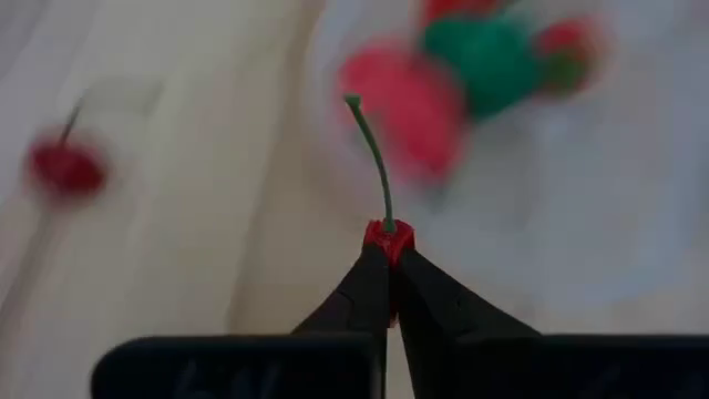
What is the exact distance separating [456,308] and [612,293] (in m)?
0.171

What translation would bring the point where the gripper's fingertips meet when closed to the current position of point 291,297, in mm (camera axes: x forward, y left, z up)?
(42, 38, -21)

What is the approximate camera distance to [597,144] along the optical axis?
0.215 meters

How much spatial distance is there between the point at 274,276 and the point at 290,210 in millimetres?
30

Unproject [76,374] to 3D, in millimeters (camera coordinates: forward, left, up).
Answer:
(128, 101, -62)

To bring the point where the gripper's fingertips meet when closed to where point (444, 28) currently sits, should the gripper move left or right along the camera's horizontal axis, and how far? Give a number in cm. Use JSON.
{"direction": "right", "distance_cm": 2.8}

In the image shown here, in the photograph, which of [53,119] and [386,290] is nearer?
[386,290]

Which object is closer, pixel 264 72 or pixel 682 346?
pixel 682 346

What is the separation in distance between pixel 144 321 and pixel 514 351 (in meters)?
0.142

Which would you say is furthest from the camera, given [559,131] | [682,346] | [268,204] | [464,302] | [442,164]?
[559,131]

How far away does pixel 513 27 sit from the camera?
152 mm

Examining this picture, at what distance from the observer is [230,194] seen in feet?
0.517

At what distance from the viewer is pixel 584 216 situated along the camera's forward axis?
7.80 inches

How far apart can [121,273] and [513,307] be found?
17.4 centimetres

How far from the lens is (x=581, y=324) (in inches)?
7.06

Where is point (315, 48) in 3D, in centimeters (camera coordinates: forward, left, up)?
(18.8, 2.2, 8.2)

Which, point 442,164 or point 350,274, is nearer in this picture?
point 350,274

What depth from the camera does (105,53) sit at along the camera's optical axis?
0.532 ft

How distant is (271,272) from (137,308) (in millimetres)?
52

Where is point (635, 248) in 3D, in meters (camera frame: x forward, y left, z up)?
(0.200, -0.157, -0.026)

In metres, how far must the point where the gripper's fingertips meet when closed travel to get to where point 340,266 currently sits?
0.054

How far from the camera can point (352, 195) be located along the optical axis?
0.170 meters

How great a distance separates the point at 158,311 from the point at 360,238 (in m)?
0.087

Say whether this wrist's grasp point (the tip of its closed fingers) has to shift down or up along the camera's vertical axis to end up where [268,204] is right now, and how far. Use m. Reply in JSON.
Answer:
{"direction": "up", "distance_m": 0.018}

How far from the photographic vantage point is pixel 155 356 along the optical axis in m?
0.035

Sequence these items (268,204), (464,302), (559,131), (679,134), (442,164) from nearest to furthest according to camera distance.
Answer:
1. (464,302)
2. (442,164)
3. (268,204)
4. (559,131)
5. (679,134)

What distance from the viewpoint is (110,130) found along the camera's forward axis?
154 millimetres
